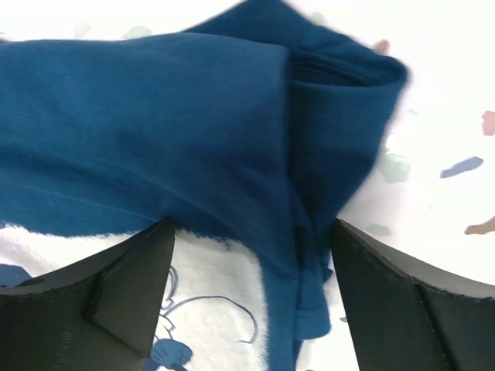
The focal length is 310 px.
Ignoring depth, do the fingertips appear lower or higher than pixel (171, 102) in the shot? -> lower
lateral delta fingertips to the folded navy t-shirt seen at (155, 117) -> 1.2 in to the left
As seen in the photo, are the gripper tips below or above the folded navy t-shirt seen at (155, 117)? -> below
